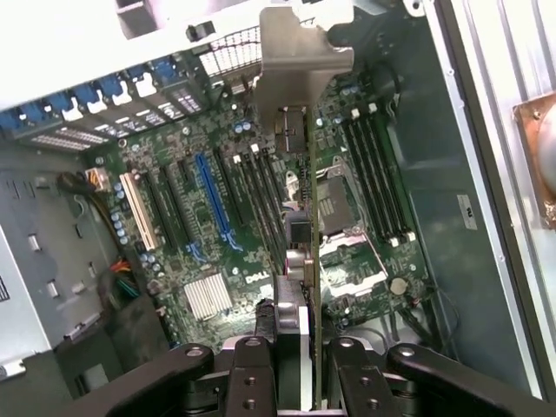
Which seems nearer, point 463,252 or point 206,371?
point 206,371

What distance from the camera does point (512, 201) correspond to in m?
0.243

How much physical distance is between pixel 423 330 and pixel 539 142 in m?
0.263

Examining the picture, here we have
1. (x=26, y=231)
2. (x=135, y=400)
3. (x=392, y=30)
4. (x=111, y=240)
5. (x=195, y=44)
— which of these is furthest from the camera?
(x=111, y=240)

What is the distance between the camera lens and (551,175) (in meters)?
0.399

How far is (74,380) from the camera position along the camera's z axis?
245mm

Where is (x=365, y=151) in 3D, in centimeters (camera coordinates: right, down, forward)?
(9.8, -6.8, 38.1)

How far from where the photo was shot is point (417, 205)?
1.225ft

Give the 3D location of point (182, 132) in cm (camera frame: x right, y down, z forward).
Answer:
(-10.5, -8.8, 37.5)

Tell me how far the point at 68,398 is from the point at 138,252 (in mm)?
165

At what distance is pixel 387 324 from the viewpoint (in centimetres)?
41.1

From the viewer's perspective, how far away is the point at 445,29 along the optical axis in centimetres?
23.1

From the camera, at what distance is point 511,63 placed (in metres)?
0.402

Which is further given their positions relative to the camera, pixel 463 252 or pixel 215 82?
pixel 215 82

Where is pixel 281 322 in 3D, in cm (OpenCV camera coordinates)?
(0.1, 3.9, 12.0)

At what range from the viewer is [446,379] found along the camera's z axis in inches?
3.40

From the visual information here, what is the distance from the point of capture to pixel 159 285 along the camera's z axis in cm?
38.5

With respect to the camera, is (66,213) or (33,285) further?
(66,213)

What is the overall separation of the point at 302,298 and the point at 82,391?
22.3cm

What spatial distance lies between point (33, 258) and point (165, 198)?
148mm

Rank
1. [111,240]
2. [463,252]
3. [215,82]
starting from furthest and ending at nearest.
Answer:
[111,240]
[215,82]
[463,252]

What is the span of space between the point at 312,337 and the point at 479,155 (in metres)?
0.193

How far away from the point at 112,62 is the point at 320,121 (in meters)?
0.216
